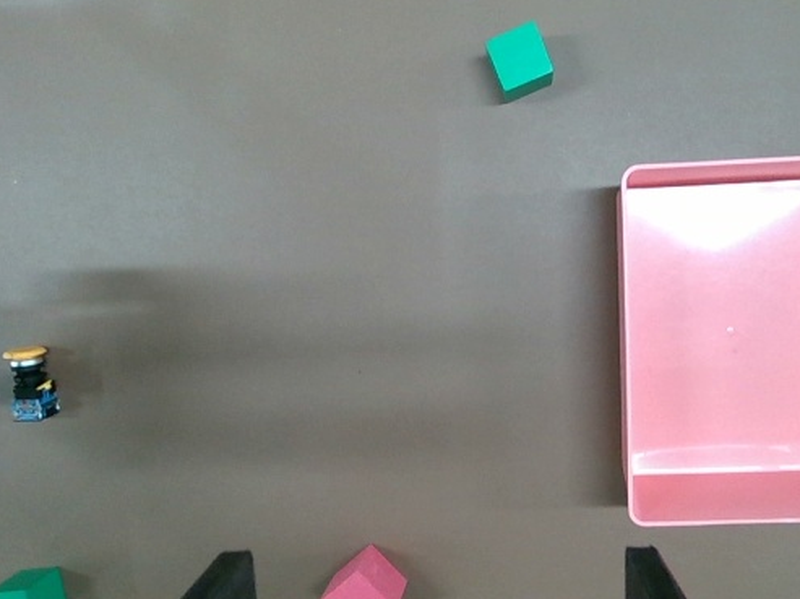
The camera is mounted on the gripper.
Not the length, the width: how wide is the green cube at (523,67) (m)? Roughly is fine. 0.05 metres
